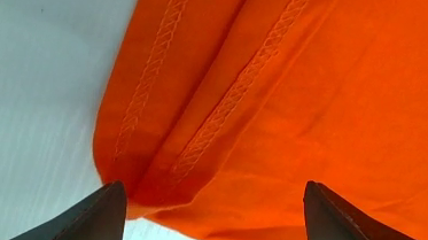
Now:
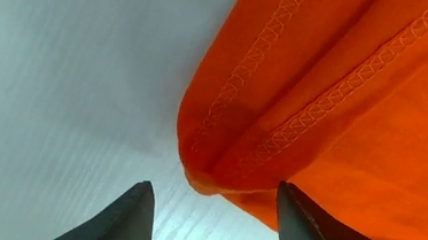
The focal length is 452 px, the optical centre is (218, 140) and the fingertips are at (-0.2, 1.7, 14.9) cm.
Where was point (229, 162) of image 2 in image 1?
[148, 185]
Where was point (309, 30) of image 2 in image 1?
[180, 70]
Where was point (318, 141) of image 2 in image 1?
[215, 157]
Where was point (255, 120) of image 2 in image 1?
[159, 147]
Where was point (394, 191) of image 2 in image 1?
[280, 185]
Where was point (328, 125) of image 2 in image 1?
[220, 143]
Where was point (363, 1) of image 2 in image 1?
[215, 42]
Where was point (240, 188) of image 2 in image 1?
[162, 207]
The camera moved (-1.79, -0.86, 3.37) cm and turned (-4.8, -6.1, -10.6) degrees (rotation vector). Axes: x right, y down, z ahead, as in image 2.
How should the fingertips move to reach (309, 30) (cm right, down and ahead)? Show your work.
Same point in image 1: (180, 70)
Lens distortion: small
Corrected for the turn = (180, 70) rotated by (4.8, 6.1, 10.6) degrees = (245, 30)
Shift in x = 245 - 309 = -64 px
Pixels from centre = 245 - 218 = 27 px
Depth = (focal length * move right - pixels from centre * move ahead) / shift = (452 * (-1.79) - 27 * 3.37) / (-64) = (-809.08 - 90.99) / (-64) = -900.07 / (-64) = 14.1 cm
Right of the camera = (x - centre x) * depth / focal length = (309 - 218) * 14.1 / 452 = 2.8 cm
Down from the camera = (y - centre y) * depth / focal length = (30 - 140) * 14.1 / 452 = -3.4 cm
From the fingertips = (right, down, depth) - fingertips = (2.8, -3.4, 14.1) - (-0.2, 1.7, 14.9) = (3.0, -5.1, -0.8) cm
Between the fingers? no
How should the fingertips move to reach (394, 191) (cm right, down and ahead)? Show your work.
Same point in image 1: (280, 185)
Lens distortion: small
Corrected for the turn = (280, 185) rotated by (4.8, 6.1, 10.6) degrees = (323, 163)
Shift in x = 323 - 394 = -71 px
Pixels from centre = 323 - 218 = 105 px
Depth = (focal length * move right - pixels from centre * move ahead) / shift = (452 * (-1.79) - 105 * 3.37) / (-71) = (-809.08 - 353.85) / (-71) = -1162.93 / (-71) = 16.4 cm
Right of the camera = (x - centre x) * depth / focal length = (394 - 218) * 16.4 / 452 = 6.4 cm
Down from the camera = (y - centre y) * depth / focal length = (191 - 140) * 16.4 / 452 = 1.9 cm
From the fingertips = (right, down, depth) - fingertips = (6.4, 1.9, 16.4) - (-0.2, 1.7, 14.9) = (6.6, 0.2, 1.5) cm
Between the fingers? no
